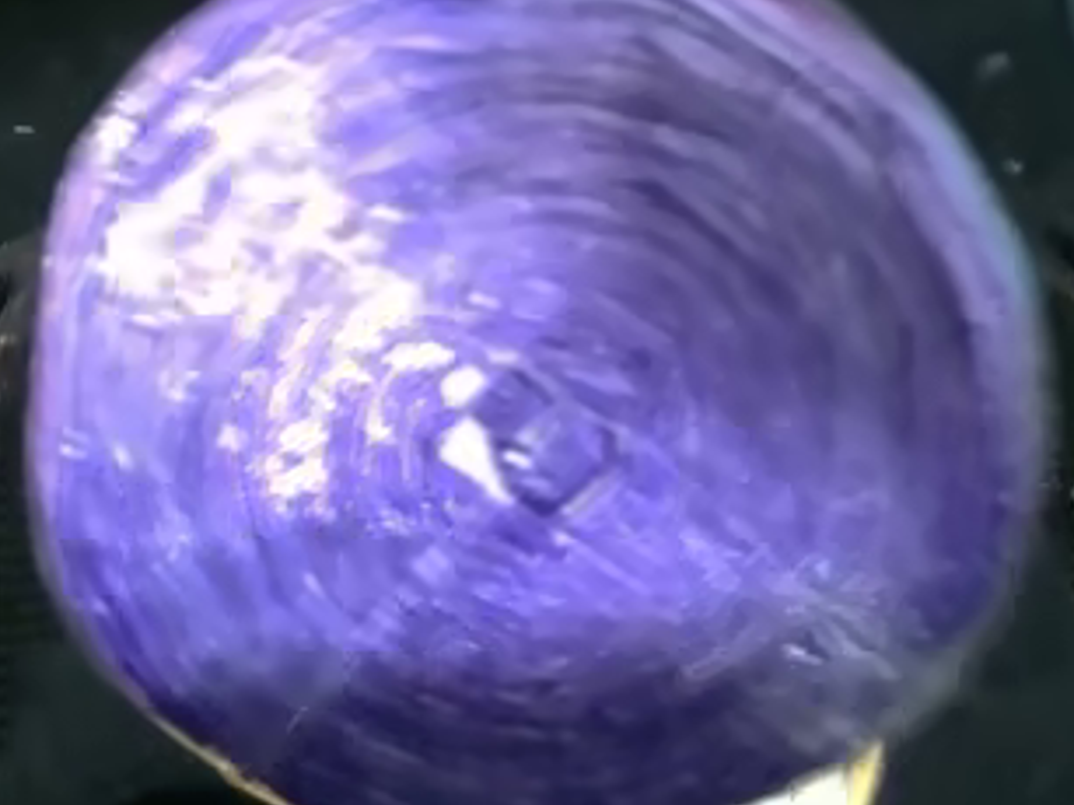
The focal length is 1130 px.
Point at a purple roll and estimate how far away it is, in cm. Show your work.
Pixel: (537, 418)
Opposite edges: (36, 369), (1044, 369)
Size in the image = 1044 - 36 = 1008 px
Actual size ~ 6.1 cm
Distance from the camera = focal length * actual size / size in the image = 1130 * 6.1 / 1008 = 6.8 cm
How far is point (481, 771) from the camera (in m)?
0.071
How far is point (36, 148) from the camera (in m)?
0.173
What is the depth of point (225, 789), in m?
0.207
